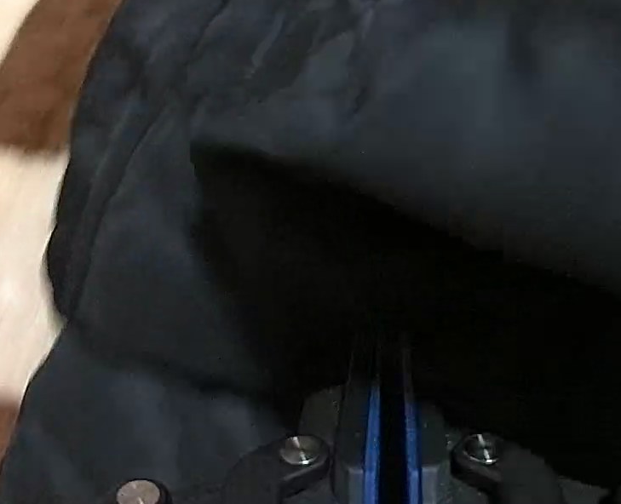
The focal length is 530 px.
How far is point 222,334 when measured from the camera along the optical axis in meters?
0.140

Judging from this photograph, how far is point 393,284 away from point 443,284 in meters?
0.012

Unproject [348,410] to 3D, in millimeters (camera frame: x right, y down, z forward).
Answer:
(6, 28, 90)

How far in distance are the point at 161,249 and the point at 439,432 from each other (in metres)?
0.092

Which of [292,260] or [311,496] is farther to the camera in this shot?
[292,260]

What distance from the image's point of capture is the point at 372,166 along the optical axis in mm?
99

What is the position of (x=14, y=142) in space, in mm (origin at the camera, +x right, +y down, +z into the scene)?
(-133, -45, 202)

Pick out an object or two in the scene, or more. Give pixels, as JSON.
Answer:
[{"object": "large black padded jacket", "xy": [480, 100]}]

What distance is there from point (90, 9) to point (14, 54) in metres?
0.049

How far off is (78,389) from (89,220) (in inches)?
2.02

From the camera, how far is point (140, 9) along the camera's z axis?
0.185 meters

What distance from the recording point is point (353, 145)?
10.1 centimetres

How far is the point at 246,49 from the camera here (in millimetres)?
165

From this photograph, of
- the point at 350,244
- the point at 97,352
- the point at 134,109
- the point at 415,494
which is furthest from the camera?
the point at 134,109

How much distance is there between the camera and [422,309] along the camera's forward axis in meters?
0.123

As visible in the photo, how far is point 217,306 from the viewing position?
14.0cm

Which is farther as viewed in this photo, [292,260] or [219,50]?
[219,50]

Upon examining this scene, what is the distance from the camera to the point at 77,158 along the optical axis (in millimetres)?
166
